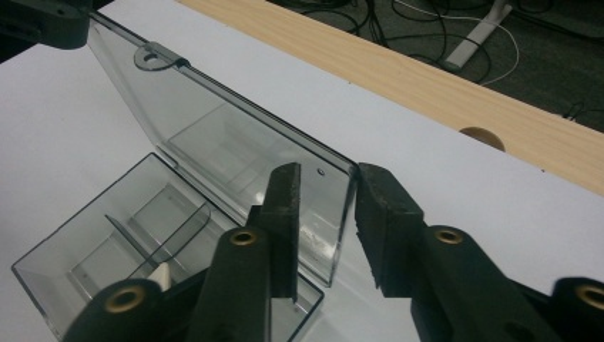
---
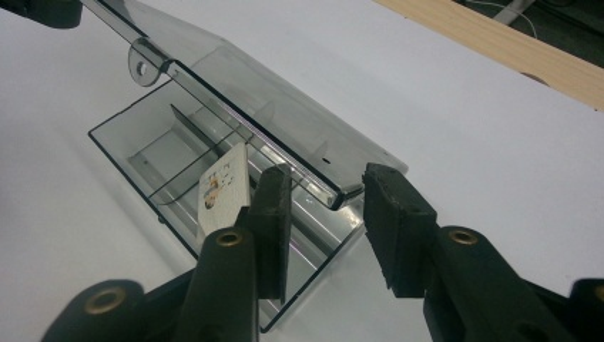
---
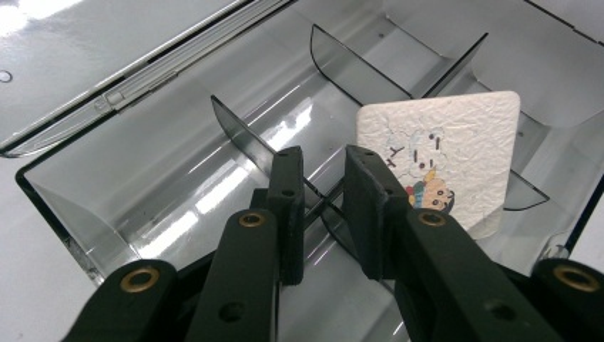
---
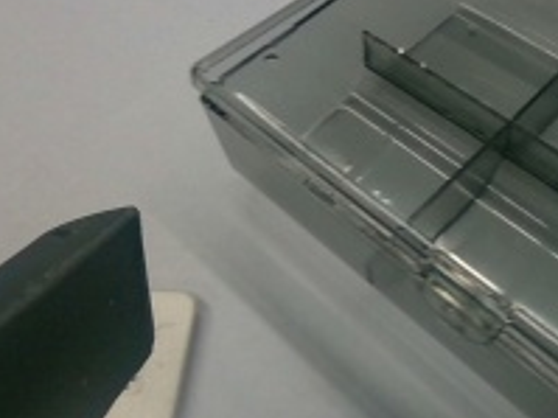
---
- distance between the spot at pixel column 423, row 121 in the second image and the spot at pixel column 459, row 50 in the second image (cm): 10.8
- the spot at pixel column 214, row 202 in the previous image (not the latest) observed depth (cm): 12.9
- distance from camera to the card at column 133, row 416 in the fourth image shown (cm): 17.0
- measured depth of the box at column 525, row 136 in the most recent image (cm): 19.1
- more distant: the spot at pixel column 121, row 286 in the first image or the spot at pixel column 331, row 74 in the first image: spot at pixel column 331, row 74 in the first image
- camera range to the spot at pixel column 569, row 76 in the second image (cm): 33.4
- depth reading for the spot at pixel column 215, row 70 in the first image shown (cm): 37.6
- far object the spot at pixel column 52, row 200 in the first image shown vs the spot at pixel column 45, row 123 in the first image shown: spot at pixel column 45, row 123 in the first image shown
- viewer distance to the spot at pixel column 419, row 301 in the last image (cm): 16.3
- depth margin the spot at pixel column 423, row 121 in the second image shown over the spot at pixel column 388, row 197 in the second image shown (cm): 19.3
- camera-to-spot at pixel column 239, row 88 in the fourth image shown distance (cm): 19.6
